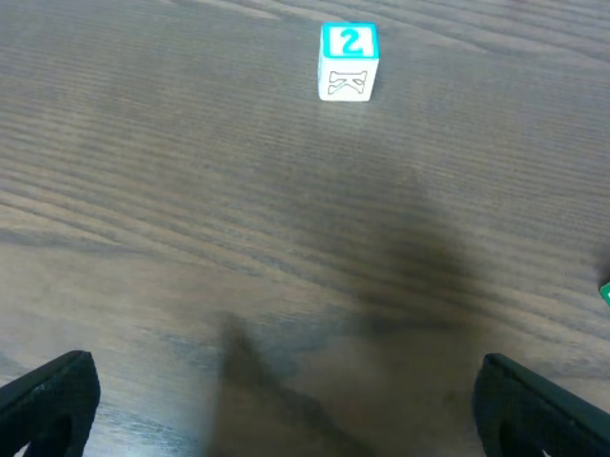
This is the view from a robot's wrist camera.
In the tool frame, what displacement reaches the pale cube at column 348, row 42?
Go 1.4 inches to the right, 2.6 inches up and 6.6 inches forward.
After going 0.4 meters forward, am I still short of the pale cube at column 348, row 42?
Nope.
